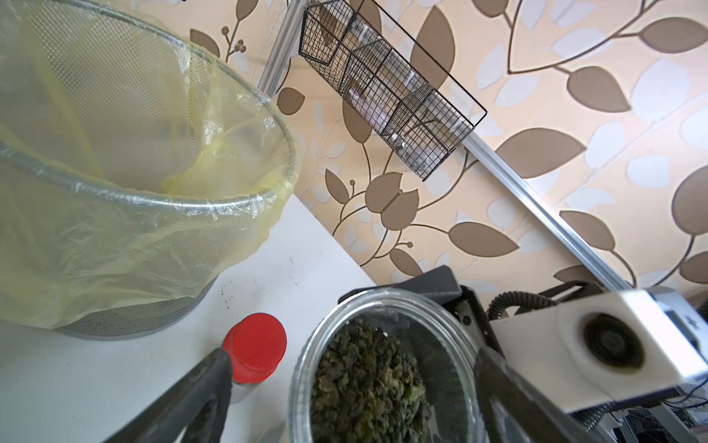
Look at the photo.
how much further does the gripper need to advance to be level with the red-lidded jar
Use cm. 13.4 centimetres.
Left or right: where is the red-lidded jar relative to the jaws? Hmm, left.
